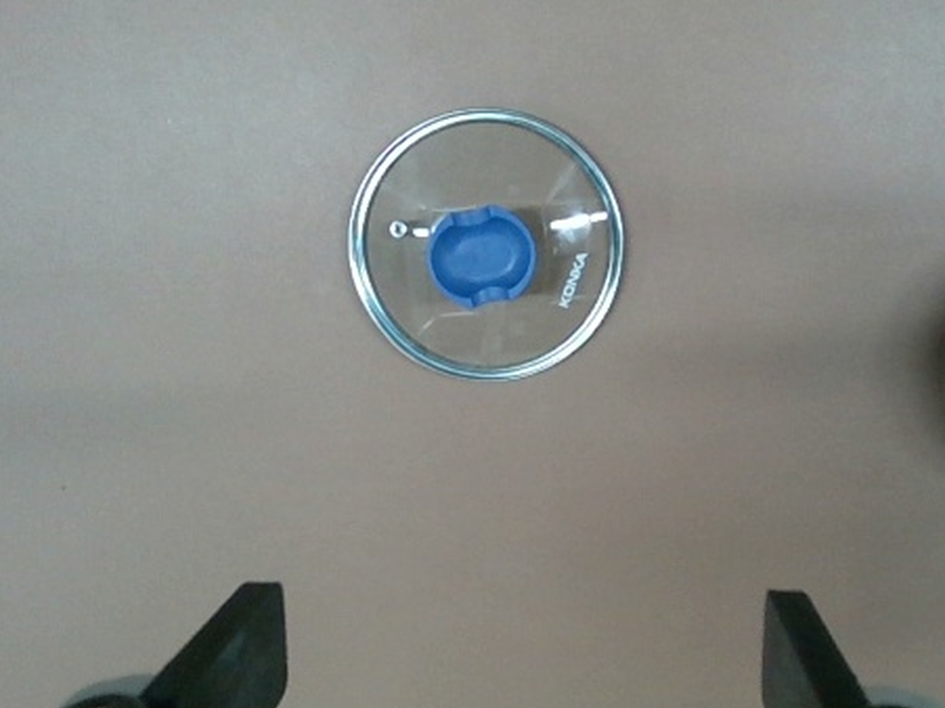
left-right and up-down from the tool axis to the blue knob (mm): 43 to the left; 80 up
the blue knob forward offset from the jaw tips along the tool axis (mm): 304
